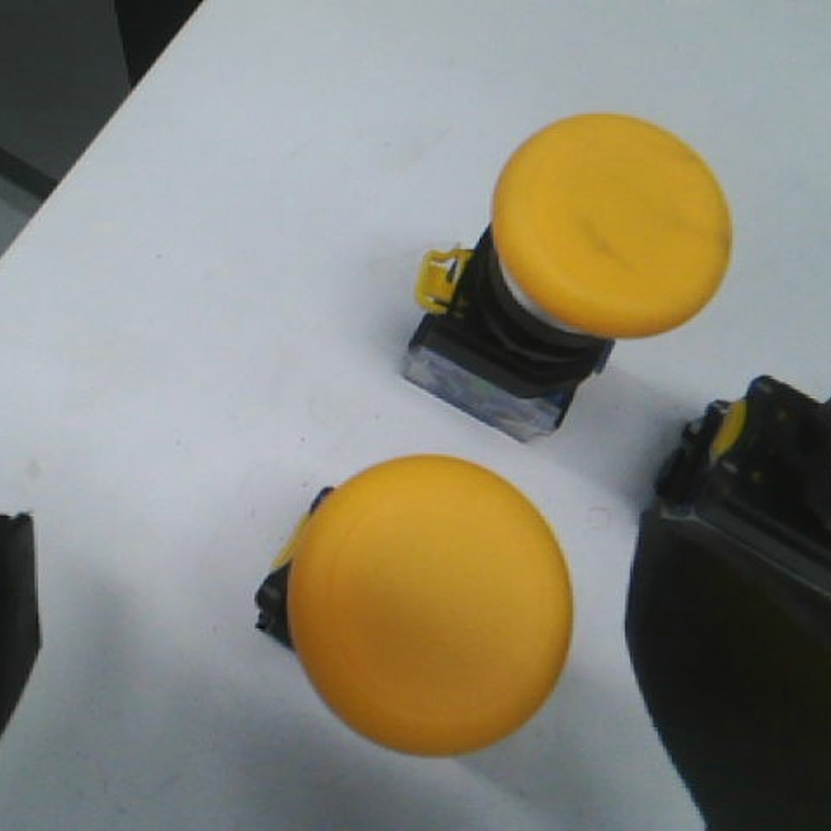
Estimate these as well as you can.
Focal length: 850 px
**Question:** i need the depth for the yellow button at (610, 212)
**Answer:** 13.3 centimeters.

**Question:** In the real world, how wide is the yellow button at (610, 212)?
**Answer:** 3.7 centimeters.

